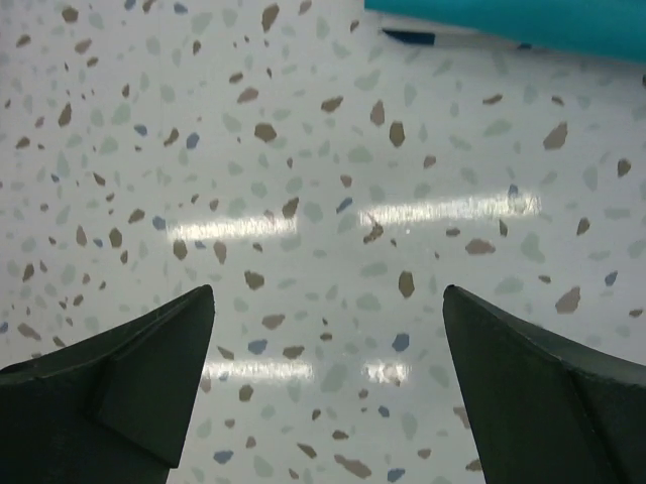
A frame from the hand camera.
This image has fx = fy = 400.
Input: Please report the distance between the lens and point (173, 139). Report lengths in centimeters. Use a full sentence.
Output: From the lens, point (173, 139) is about 36.3 centimeters away.
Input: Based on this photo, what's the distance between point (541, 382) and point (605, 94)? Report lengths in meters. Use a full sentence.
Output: The real-world distance between point (541, 382) and point (605, 94) is approximately 0.288 meters.
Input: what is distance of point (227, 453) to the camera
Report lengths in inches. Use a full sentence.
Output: The distance between the lens and point (227, 453) is 13.5 inches.
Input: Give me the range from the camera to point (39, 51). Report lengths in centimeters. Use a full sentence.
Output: Point (39, 51) has a depth from the camera of 40.3 centimeters.
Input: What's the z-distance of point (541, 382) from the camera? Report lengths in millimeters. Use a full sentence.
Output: The z-distance from the camera to point (541, 382) is 81 millimeters.
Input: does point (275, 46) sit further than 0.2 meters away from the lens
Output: Yep.
